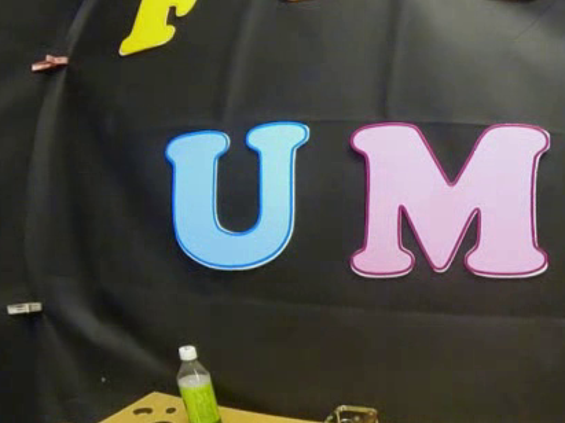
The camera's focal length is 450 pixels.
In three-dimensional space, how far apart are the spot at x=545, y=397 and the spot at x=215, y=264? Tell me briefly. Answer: About 72.7 centimetres apart.
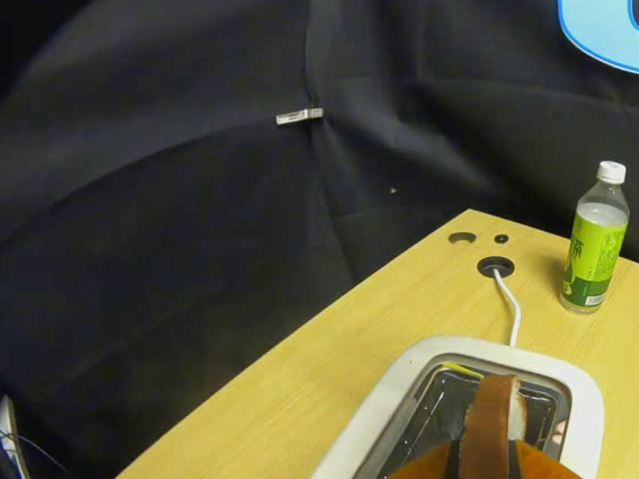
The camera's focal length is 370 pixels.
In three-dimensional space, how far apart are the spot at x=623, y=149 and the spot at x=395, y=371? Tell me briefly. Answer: About 50.5 centimetres apart.
